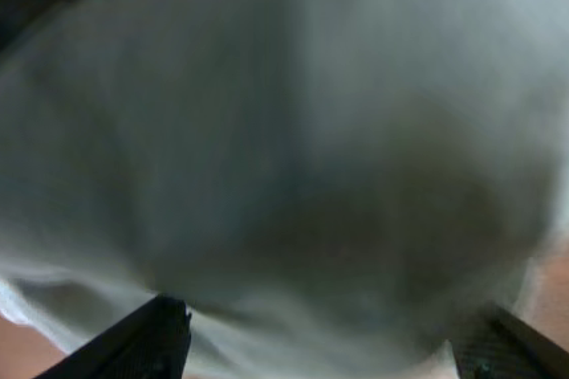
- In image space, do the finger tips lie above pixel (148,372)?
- Yes.
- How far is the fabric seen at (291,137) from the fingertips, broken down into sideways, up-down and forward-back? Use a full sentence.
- The move that takes the tool tip to the fabric seen at (291,137), in its own frame, is 0.4 inches left, 0.8 inches up and 2.1 inches forward.
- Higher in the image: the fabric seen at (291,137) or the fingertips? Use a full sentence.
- The fabric seen at (291,137) is higher in the image.
